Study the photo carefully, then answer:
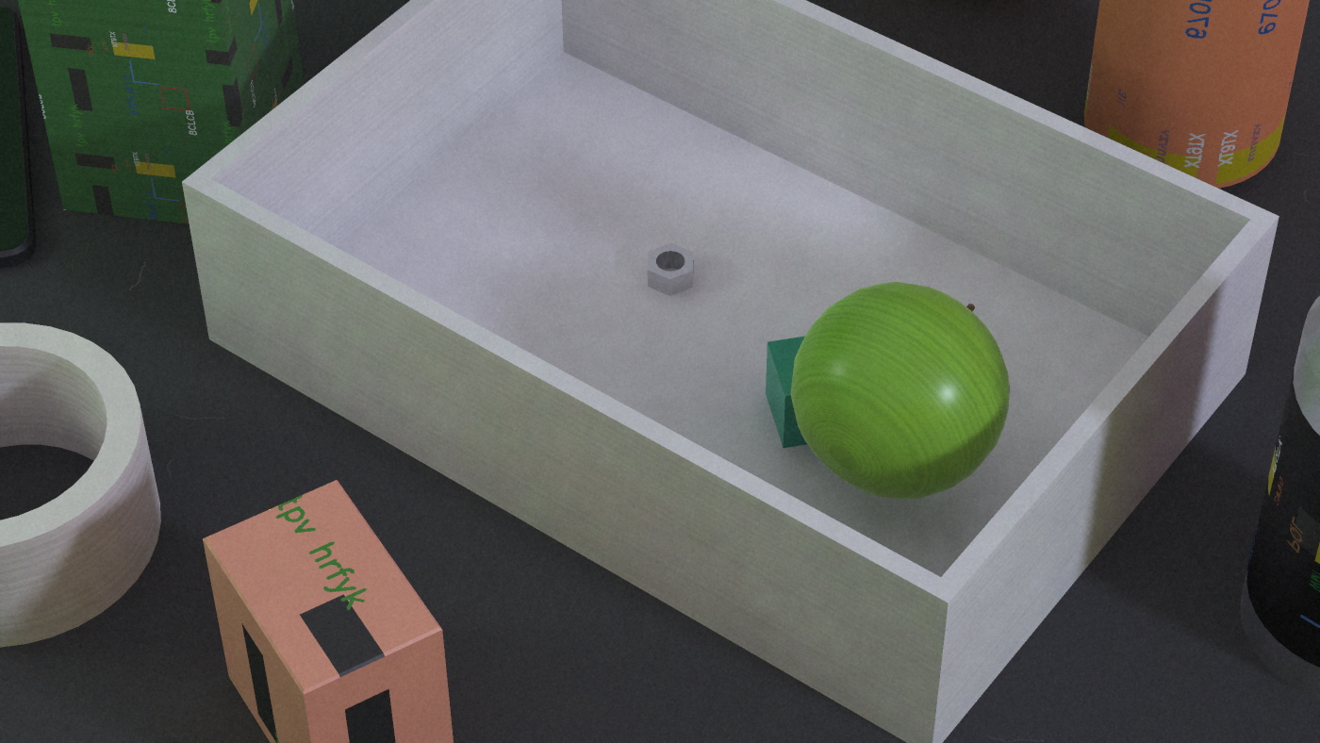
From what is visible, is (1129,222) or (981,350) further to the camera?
(1129,222)

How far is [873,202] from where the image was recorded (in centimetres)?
102.5

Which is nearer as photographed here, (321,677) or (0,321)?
(321,677)

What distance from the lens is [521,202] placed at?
1026 millimetres

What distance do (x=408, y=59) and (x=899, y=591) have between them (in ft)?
0.97

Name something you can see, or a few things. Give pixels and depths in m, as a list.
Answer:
- box [326,628]: 0.807 m

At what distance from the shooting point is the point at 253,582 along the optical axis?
0.82 meters

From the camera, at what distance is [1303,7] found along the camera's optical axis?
3.226 ft

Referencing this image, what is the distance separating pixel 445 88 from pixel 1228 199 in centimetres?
28.8

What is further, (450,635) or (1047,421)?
(1047,421)

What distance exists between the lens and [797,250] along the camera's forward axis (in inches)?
39.69

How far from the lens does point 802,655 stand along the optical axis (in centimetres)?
86.9

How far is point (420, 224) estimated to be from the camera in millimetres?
1018

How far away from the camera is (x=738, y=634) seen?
0.89 metres

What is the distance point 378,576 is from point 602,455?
0.09 m

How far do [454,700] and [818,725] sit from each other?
4.47 inches

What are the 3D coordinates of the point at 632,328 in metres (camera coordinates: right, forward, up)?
(-0.010, 0.981, 0.015)

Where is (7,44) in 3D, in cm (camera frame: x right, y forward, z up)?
(-25.1, 108.0, 12.6)
